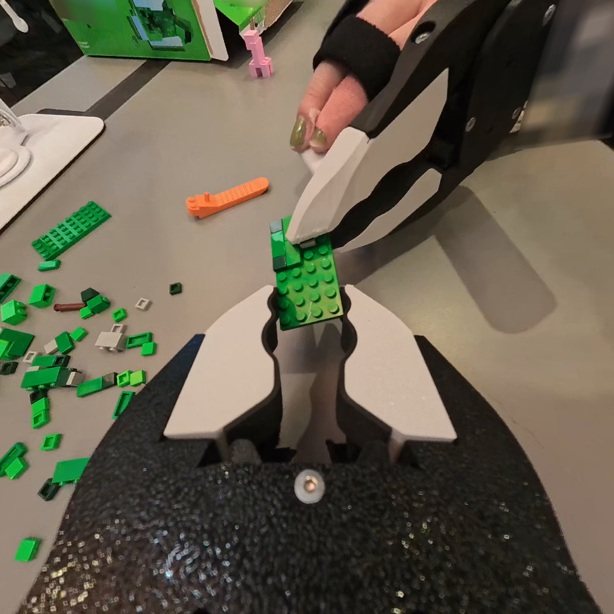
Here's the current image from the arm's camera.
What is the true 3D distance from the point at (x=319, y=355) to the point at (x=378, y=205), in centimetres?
9.2 centimetres
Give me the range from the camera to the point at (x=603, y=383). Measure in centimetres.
13.3 centimetres
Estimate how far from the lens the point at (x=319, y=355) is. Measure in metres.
0.158 metres
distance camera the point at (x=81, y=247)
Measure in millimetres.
227 millimetres
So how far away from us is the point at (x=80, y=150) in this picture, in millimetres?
293 millimetres
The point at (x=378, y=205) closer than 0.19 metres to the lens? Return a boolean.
true
